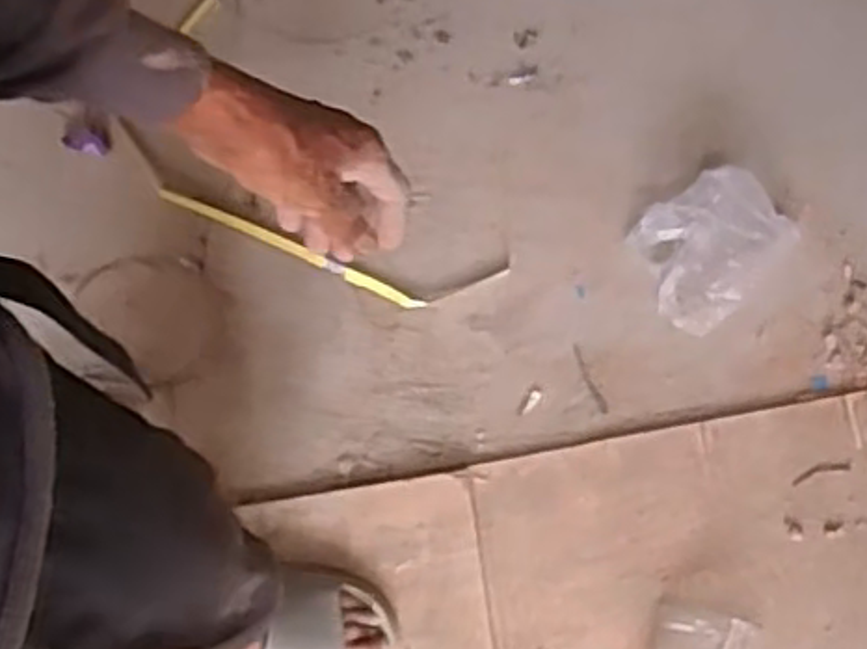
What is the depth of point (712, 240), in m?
1.238
